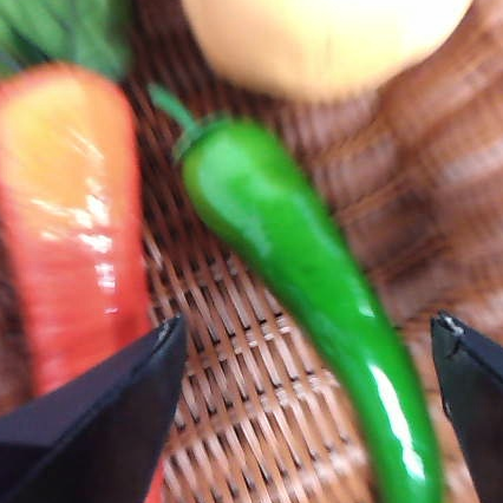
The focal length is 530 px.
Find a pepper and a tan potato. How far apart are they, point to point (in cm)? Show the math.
Pepper: pixel (299, 276), depth ≈ 15.8 cm
Tan potato: pixel (331, 4), depth ≈ 14.0 cm
Offset across the image ≈ 7.3 cm
Depth offset = 15.8 - 14.0 = 1.8 cm
Total distance = √(offset across the image² + depth offset²) = √(7.3² + 1.8²) = 7.5 cm
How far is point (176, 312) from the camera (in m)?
0.19
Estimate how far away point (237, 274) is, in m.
0.19
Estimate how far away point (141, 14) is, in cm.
18.6
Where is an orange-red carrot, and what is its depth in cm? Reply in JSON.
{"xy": [64, 217], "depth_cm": 15.3}
